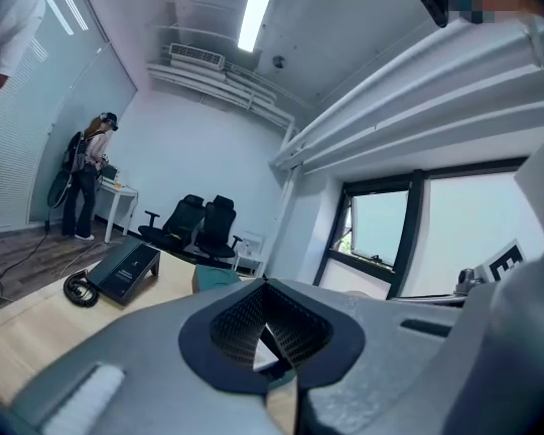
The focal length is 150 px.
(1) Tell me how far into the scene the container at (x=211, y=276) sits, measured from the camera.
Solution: 456mm or so.
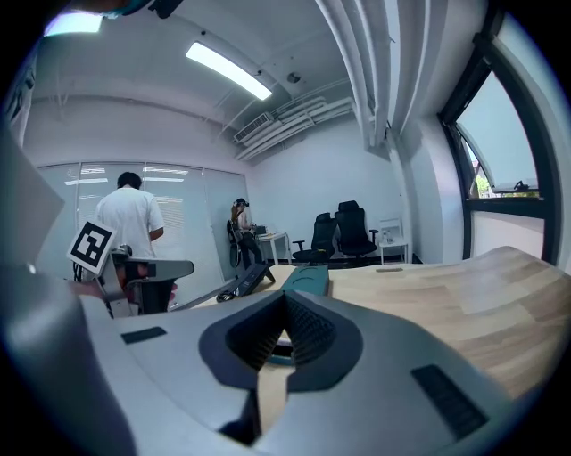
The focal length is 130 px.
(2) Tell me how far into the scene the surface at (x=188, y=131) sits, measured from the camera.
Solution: 2105mm or so.
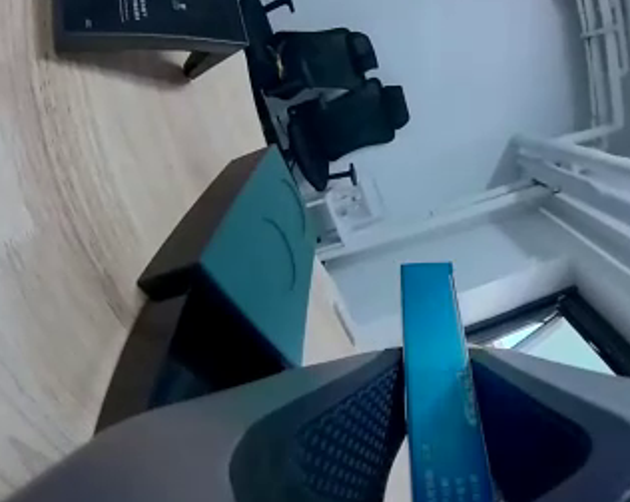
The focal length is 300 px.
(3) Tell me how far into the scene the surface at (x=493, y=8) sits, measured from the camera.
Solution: 1593mm or so.
